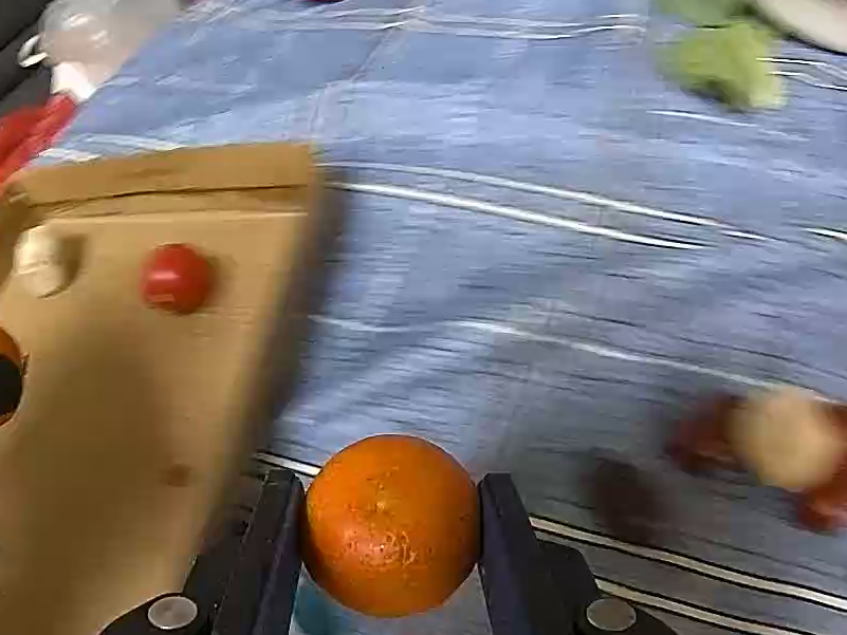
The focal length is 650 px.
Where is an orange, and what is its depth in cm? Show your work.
Position in the image: (389, 508)
Endpoints: (305, 526), (478, 526)
Size in pixels = 478 − 305 = 173 px
Real size ≈ 3.0 cm
Distance from the camera = focal length × real size ÷ size in pixels = 650 × 3.0 ÷ 173 = 11.3 cm
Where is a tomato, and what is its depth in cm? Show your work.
Position in the image: (178, 280)
Endpoints: (169, 311), (186, 246)
Size in pixels = √((186 − 169)² + (311 − 246)²) = 67 px
Real size ≈ 2.9 cm
Distance from the camera = focal length × real size ÷ size in pixels = 650 × 2.9 ÷ 67 = 28.1 cm
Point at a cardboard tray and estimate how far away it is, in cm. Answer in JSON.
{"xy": [24, 533], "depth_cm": 23.2}
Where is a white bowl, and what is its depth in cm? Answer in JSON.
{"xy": [812, 7], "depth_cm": 26.1}
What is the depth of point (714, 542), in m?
0.179
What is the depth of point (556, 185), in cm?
27.4
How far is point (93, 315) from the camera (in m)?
0.295
